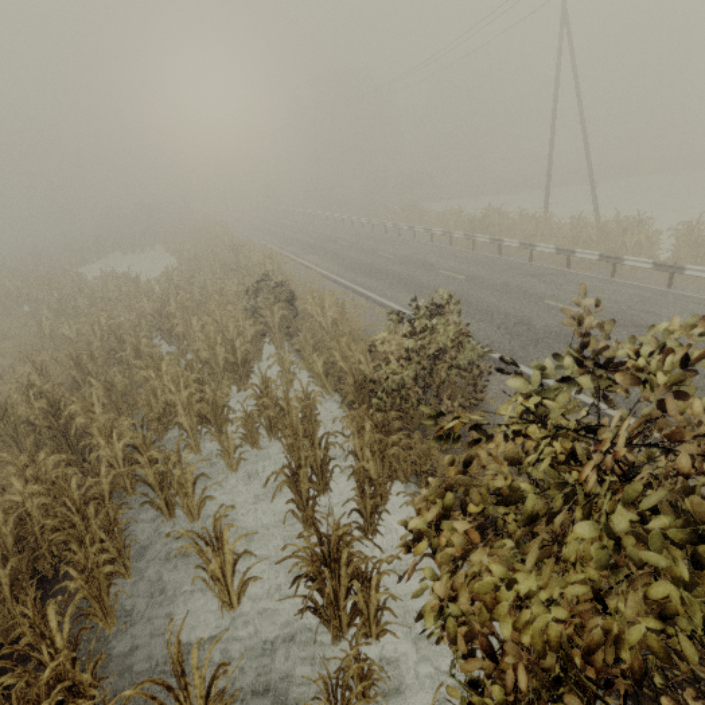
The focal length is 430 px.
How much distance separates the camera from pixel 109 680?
16.8 ft

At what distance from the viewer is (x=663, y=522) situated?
2506 millimetres

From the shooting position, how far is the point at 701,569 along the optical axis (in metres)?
2.40

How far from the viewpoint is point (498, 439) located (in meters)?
4.00

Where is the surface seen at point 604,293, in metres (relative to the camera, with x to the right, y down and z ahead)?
(8.04, -1.86, 13.84)

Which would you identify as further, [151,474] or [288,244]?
[288,244]

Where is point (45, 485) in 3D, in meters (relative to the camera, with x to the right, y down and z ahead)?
(-4.54, 1.96, 6.28)

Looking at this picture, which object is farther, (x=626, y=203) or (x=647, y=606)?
(x=626, y=203)

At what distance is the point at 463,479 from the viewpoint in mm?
3808

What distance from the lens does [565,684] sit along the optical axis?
367 centimetres

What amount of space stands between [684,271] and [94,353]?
17296 mm

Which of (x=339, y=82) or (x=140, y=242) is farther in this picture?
(x=339, y=82)

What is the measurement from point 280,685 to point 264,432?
17.7ft

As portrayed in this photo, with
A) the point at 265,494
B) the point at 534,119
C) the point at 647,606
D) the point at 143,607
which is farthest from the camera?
the point at 534,119

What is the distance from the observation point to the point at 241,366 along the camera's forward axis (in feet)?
37.5

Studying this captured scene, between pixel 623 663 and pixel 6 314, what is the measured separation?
87.4ft

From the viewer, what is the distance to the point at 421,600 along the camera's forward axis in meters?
5.76

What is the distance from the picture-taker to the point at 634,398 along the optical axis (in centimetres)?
843

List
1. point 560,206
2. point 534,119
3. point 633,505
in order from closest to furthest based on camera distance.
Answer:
point 633,505 → point 560,206 → point 534,119
